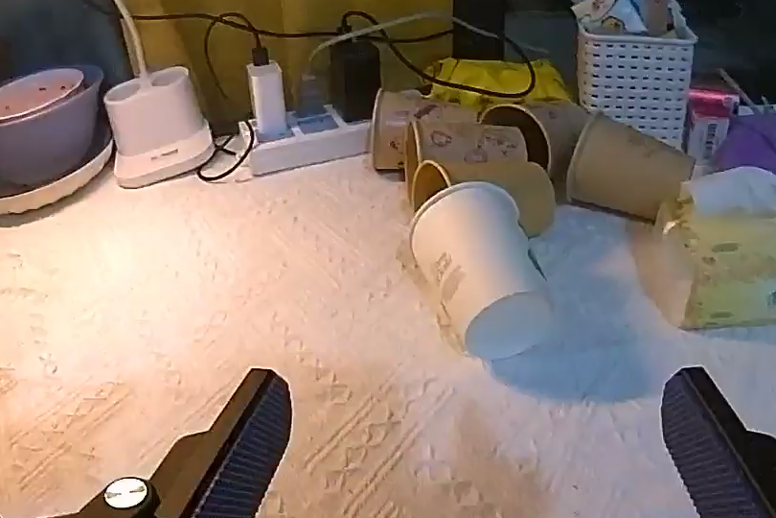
After applying np.flipud to the image, which would appear higher, the white paper cup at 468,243 or the desk lamp?
=> The white paper cup.
From which side should air be blown at the purple bowl at 37,148 to move it away from the photo's middle, left or right?
=> Right.
Suppose two grippers wait at opposite side edges of the image. Which one, right or left, has the shorter reach to the purple bowl at 37,148?
=> Left.
If the robot was trying to centre the desk lamp, did its aim overshoot to the left?
=> No.
If the white paper cup were pushed sideways until it fit snugly against the desk lamp, which way would it travel in the photo, right or left?
=> Left.
If someone wrongly assumed the white paper cup and the desk lamp were equally far from the camera, would they overestimate or underestimate how big the white paper cup is compared with the desk lamp?
=> Overestimate.
